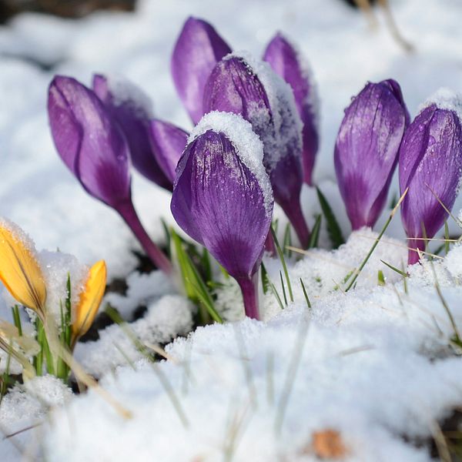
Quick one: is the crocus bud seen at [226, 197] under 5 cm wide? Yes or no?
Yes

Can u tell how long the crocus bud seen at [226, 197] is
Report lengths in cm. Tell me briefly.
In real life, the crocus bud seen at [226, 197] is about 5.6 cm long.

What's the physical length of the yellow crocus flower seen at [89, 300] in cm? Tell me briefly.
The estimated length of the yellow crocus flower seen at [89, 300] is 2.8 cm.

